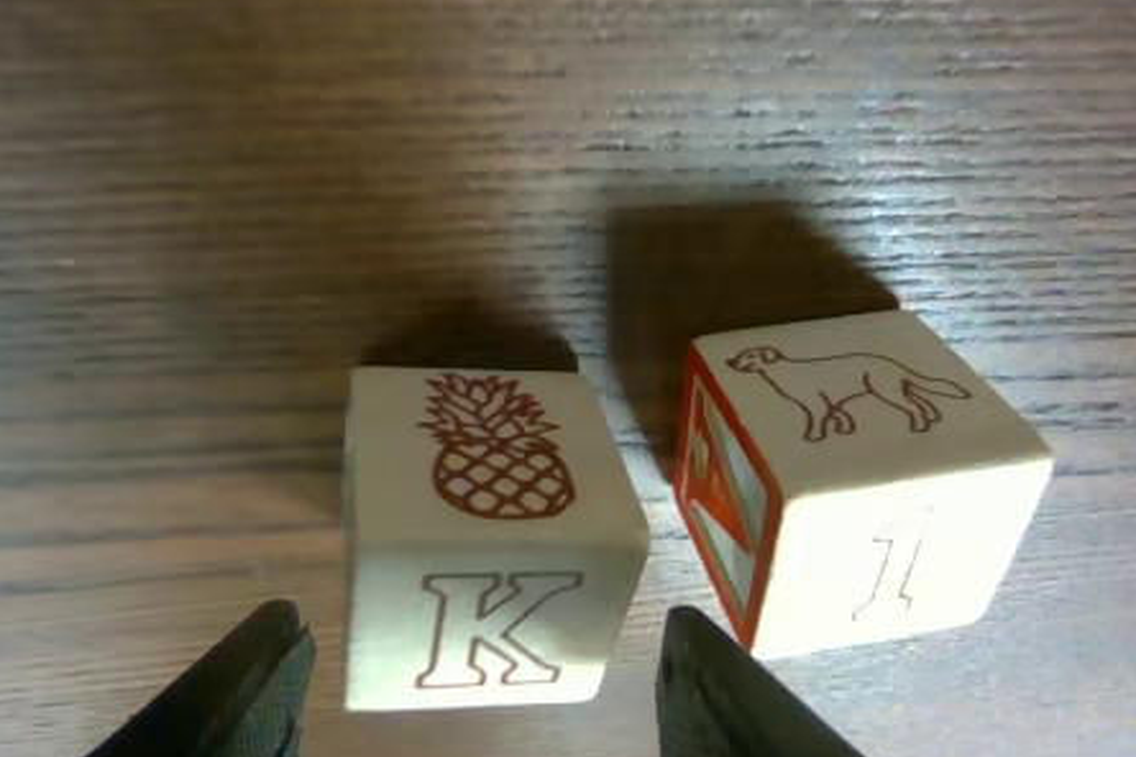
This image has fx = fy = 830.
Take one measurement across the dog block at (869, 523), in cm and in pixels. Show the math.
Physical size ≈ 3.9 cm
Opposite edges: (843, 319), (885, 641)
Apparent size = √((885 − 843)² + (641 − 319)²) = 325 px
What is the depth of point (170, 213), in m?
0.09
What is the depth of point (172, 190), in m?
0.09
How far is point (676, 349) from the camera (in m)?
0.11
